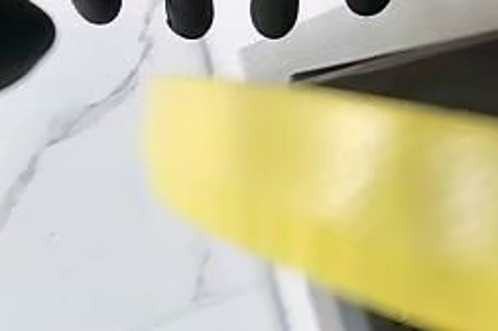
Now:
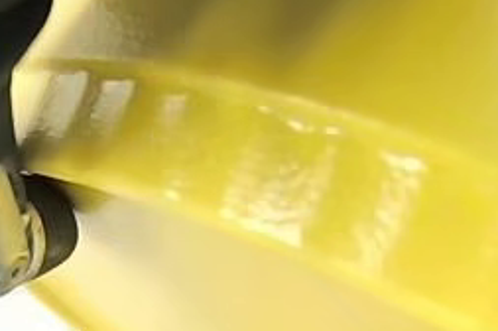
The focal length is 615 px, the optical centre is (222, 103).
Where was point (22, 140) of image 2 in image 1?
hidden
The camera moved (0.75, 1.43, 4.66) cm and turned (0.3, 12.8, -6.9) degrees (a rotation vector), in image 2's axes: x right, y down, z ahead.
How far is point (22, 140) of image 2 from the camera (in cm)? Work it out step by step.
Same point in image 1: hidden, so can't triangulate
Depth ≈ 9.8 cm
